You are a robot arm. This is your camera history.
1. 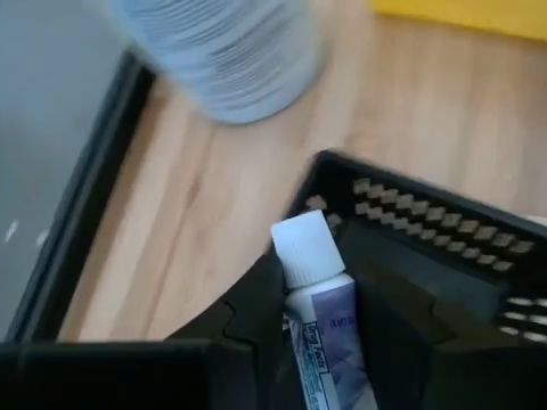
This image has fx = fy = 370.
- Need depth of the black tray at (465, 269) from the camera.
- 17.5 cm.
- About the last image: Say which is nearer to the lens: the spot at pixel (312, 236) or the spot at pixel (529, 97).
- The spot at pixel (312, 236).
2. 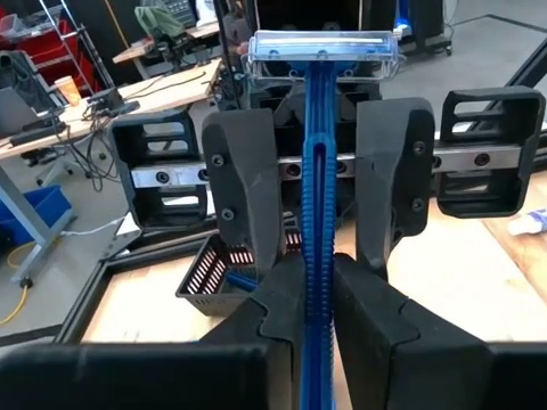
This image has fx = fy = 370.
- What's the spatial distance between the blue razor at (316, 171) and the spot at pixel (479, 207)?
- 10.6 cm.
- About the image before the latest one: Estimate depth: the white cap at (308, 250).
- 9.7 cm.
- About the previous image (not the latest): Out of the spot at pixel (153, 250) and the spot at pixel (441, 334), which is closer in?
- The spot at pixel (441, 334).
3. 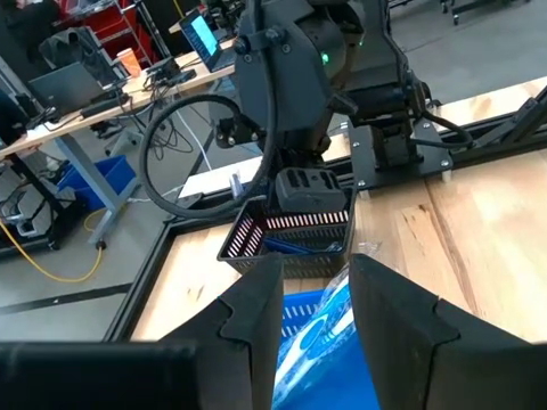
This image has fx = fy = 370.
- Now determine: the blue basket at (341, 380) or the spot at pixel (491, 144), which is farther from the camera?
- The spot at pixel (491, 144).
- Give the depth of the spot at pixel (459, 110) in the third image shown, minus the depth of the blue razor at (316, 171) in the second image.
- 48.0 cm.
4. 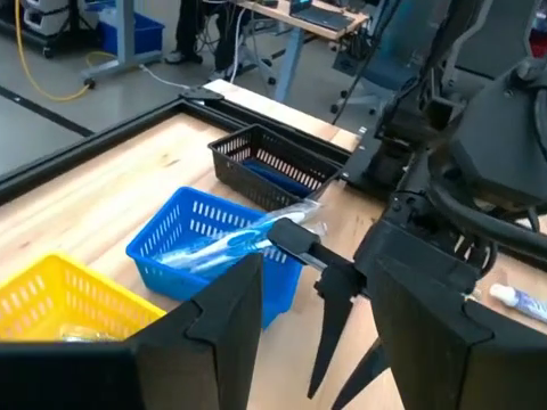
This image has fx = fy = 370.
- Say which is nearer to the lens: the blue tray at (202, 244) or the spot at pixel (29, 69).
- The blue tray at (202, 244).
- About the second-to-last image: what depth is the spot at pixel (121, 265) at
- 221.7 cm.
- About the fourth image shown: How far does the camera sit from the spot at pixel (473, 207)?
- 20.3 cm.
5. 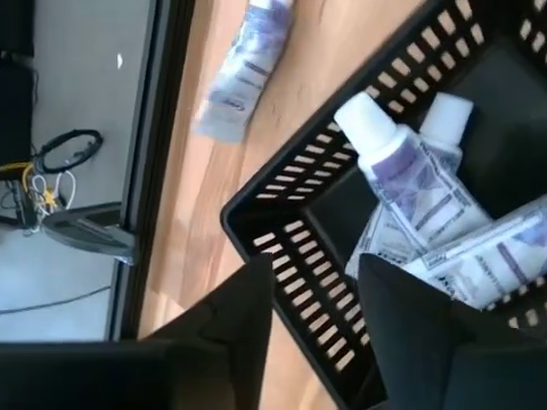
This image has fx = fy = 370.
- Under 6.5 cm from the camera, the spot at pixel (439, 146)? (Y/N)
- N.
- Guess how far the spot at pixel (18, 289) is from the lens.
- 232.3 cm.
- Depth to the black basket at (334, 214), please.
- 20.3 cm.
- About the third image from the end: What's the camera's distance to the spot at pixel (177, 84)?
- 182.9 cm.
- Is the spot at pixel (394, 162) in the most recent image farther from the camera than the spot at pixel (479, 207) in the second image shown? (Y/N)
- N.
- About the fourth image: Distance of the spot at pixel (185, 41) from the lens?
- 294.2 cm.
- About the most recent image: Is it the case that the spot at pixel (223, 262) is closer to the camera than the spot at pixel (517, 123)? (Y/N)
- N.
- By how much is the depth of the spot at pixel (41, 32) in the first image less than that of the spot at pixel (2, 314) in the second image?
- 67.5 cm.
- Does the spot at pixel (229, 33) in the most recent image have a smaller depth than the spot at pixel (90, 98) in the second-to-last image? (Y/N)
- Y.
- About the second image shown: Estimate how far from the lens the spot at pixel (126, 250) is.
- 59.7 cm.
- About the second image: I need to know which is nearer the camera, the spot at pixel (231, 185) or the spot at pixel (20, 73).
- The spot at pixel (231, 185).
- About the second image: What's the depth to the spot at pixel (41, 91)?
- 209.1 cm.
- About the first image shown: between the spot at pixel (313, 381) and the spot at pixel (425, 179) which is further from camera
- The spot at pixel (425, 179).
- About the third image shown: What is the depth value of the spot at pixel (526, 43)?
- 241.8 cm.
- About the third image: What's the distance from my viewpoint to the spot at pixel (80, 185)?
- 298.8 cm.
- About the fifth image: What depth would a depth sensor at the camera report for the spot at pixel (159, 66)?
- 23.9 cm.
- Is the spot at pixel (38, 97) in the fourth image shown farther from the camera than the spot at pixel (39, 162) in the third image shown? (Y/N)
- N.
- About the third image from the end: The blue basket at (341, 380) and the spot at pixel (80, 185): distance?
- 313.0 cm.
